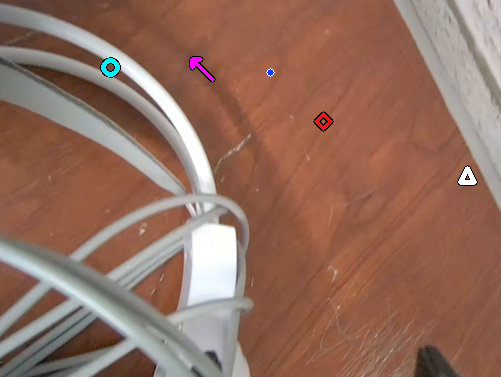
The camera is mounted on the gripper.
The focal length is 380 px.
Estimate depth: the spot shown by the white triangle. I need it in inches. 11
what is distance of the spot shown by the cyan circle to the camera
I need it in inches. 8
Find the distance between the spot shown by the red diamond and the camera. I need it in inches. 10
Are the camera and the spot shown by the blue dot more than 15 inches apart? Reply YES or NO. NO
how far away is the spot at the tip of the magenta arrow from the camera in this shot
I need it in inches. 9
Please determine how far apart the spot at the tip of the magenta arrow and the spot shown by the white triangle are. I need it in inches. 9
